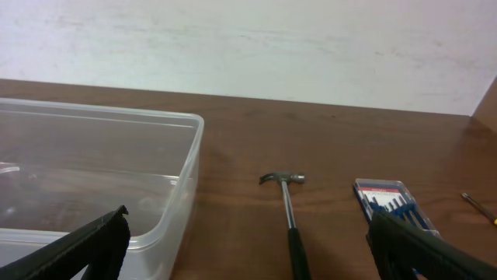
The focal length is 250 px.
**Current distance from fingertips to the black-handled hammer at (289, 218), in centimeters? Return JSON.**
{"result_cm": 23.1}

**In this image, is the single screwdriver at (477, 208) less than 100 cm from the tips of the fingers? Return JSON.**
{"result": true}

